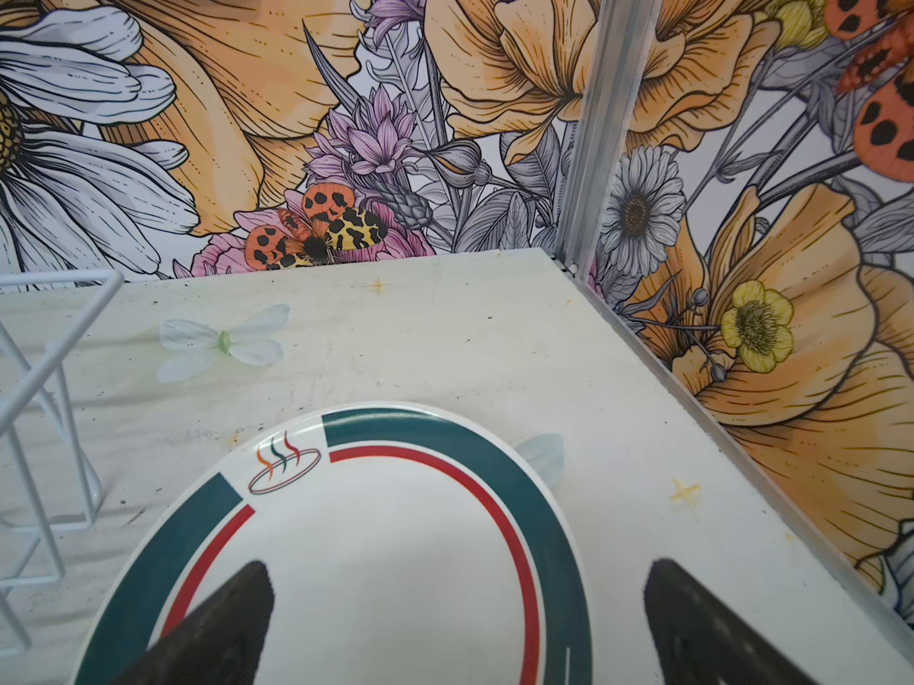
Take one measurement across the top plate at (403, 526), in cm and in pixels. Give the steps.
Actual size ~ 17.6 cm
Edges: (141, 544), (573, 544)
Size in the image = 573 - 141 = 432 px
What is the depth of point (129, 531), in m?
0.200
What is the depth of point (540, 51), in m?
0.373
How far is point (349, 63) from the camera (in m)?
0.341
